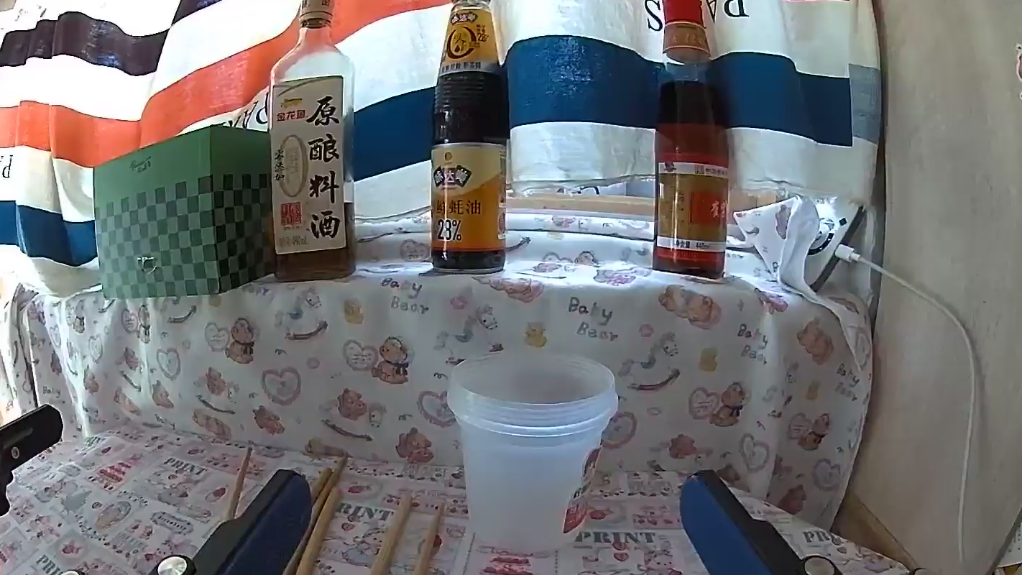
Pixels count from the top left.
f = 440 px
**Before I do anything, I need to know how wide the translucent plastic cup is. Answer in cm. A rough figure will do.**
That'd be about 8 centimetres.

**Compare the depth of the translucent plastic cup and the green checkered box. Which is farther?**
The green checkered box, by depth.

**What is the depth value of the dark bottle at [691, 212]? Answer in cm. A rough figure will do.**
31 centimetres.

